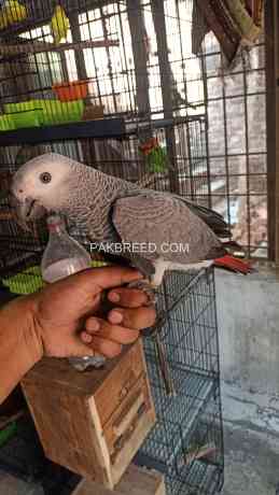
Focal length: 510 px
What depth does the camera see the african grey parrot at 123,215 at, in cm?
around 58.5 cm
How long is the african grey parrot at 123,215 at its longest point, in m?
around 0.300 m
